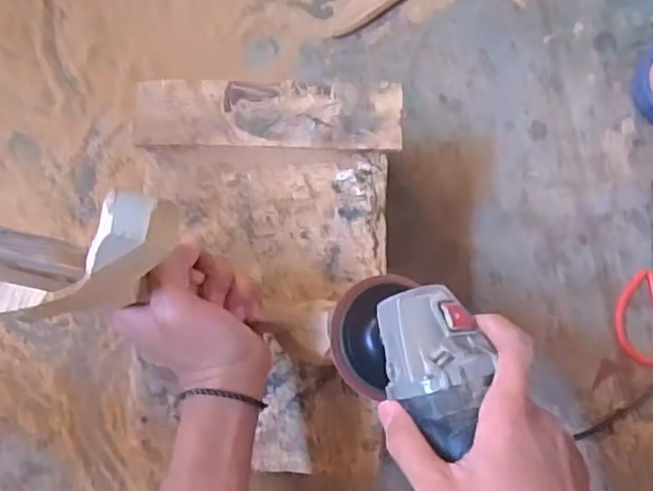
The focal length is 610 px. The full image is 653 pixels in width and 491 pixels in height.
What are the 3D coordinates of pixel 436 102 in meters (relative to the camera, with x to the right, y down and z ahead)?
(0.127, -0.165, 0.698)

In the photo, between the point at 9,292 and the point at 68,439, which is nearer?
the point at 9,292

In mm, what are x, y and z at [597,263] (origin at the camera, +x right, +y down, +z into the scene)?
(295, 20, 659)

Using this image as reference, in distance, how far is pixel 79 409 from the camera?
2.230 feet

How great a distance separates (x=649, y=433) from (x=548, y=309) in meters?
0.158

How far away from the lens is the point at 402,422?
0.369m

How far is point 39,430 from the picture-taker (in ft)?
2.222

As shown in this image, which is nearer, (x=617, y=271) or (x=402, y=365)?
(x=402, y=365)

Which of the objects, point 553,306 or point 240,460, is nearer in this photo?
point 240,460

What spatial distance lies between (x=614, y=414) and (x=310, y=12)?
22.07 inches

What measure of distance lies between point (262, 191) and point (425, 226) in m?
0.226

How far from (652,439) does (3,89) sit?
835 millimetres

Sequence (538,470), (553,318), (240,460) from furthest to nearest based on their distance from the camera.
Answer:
(553,318)
(240,460)
(538,470)

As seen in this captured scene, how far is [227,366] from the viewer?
0.369m

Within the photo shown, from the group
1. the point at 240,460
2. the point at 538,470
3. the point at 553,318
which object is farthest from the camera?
the point at 553,318

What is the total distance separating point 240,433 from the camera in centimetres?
37.5

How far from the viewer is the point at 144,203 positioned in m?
0.270

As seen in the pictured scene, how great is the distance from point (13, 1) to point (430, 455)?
2.428 feet

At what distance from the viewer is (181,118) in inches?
20.62

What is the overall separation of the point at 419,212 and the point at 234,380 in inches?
14.45

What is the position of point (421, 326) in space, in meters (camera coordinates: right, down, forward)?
(0.061, 0.051, 0.386)

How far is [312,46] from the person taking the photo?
0.715 metres

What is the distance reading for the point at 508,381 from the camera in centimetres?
34.7
